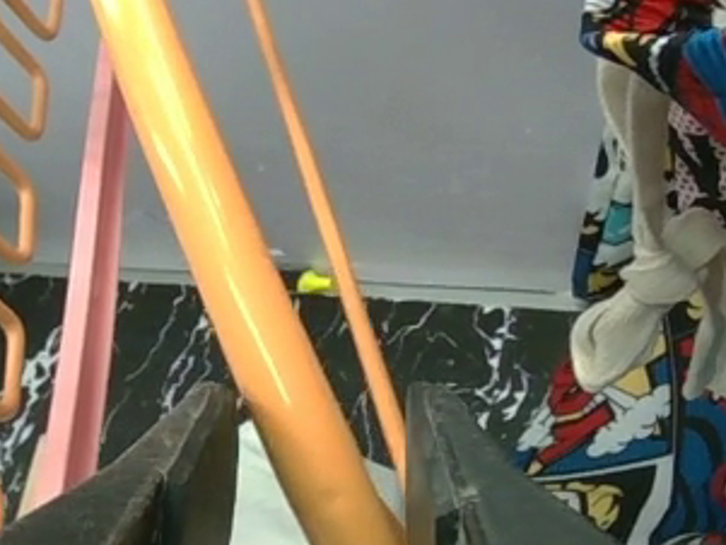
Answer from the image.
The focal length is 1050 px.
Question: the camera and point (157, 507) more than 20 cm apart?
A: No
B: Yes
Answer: A

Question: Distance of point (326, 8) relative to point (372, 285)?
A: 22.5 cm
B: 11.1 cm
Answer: A

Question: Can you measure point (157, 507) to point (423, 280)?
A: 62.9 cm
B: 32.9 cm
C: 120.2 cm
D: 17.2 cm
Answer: A

